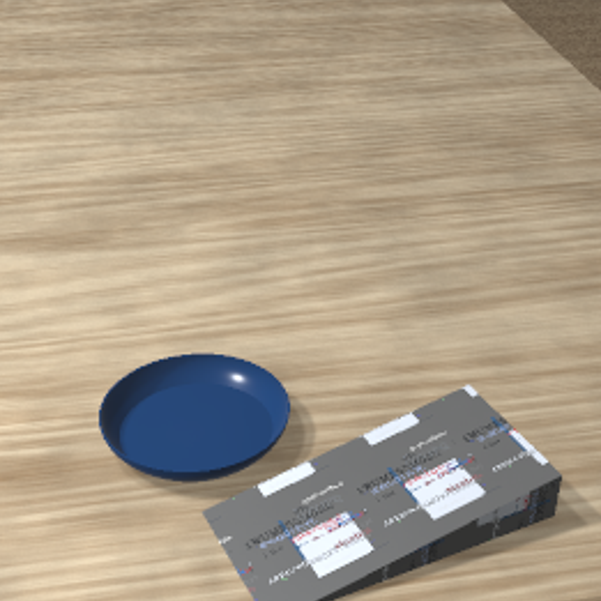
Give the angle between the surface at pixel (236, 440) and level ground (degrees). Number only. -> 0
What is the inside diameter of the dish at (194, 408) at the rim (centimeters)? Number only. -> 10.9
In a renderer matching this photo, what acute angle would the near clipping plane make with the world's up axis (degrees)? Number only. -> 32
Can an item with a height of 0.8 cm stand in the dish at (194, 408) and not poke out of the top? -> yes
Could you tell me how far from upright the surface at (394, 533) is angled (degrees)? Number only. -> 80
